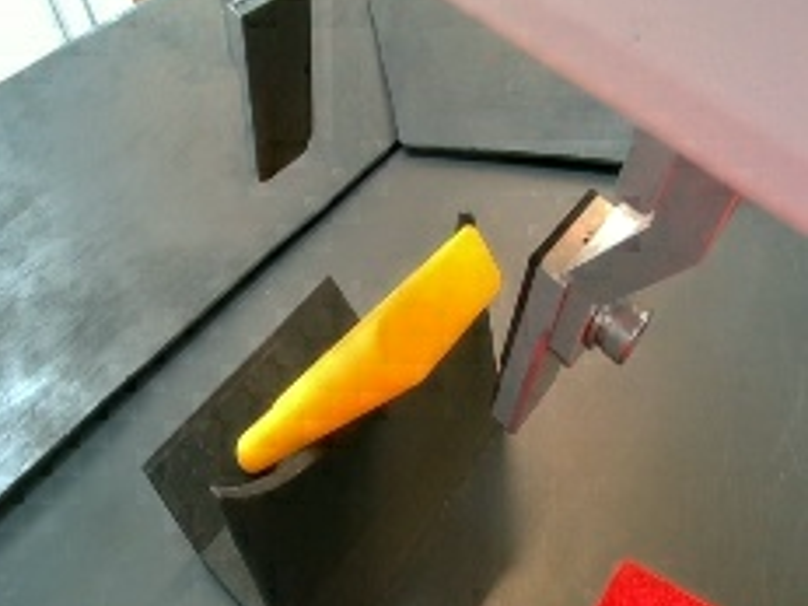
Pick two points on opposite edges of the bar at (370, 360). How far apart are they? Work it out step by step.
Physical size ≈ 1.9 cm
Endpoints: (347, 335), (402, 393)
Size in pixels = √((402 - 347)² + (393 - 335)²) = 80 px
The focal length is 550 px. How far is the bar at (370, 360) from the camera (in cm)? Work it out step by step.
Distance = focal length × physical size / size in pixels = 550 × 1.9 / 80 = 13.1 cm
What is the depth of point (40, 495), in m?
0.33
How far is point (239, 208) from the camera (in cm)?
41.4
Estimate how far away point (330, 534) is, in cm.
18.1
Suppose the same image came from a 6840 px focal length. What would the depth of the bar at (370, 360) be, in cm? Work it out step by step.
Distance = focal length × physical size / size in pixels = 6840 × 1.9 / 80 = 162.4 cm
